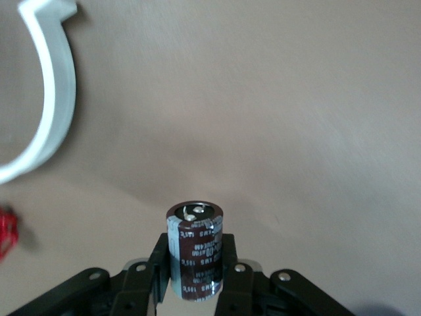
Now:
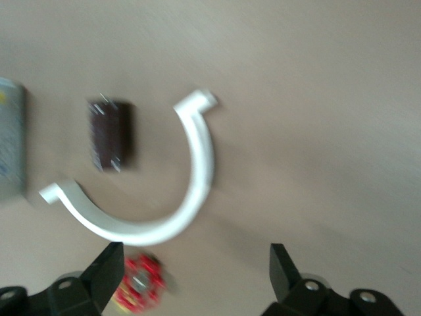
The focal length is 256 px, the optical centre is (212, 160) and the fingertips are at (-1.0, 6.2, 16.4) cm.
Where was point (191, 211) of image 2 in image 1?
[43, 145]
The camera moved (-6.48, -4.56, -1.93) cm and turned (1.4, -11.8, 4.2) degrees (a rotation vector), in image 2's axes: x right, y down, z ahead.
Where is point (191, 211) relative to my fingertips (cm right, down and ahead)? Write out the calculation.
Same point in image 1: (43, 145)
Lens distortion: small
Corrected for the turn = (43, 145) rotated by (-1.4, 11.8, -4.2) degrees = (110, 162)
Disparity in x = 110 - 191 = -81 px
Pixels from centre = 110 - 212 = -102 px
Depth = (focal length × move right - pixels from centre × move ahead) / disparity = (256 × (-6.48) - (-102) × (-1.93)) / (-81) = (-1658.88 - 196.86) / (-81) = -1855.74 / (-81) = 22.9 cm
Right of the camera = (x - centre x) × depth / focal length = (191 - 212) × 22.9 / 256 = -1.9 cm
Down from the camera = (y - centre y) × depth / focal length = (211 - 160) × 22.9 / 256 = 4.6 cm
From the fingertips = (right, down, depth) - fingertips = (-1.9, 4.6, 22.9) - (-1.0, 6.2, 16.4) = (-0.9, -1.6, 6.5) cm
Between the fingers? no
